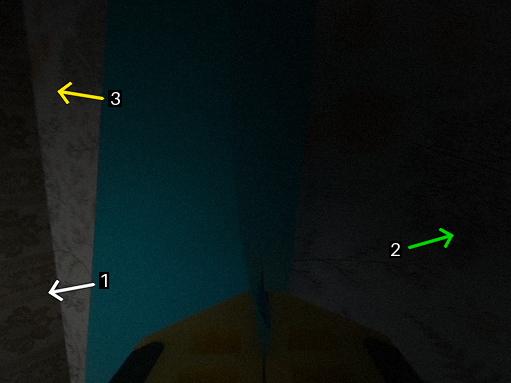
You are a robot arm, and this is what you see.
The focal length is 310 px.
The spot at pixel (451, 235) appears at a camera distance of 11.7 cm.
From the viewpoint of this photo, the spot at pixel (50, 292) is 46.8 cm away.
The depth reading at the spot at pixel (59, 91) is 32.8 cm.
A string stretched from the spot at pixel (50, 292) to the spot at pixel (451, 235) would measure 54.1 cm.
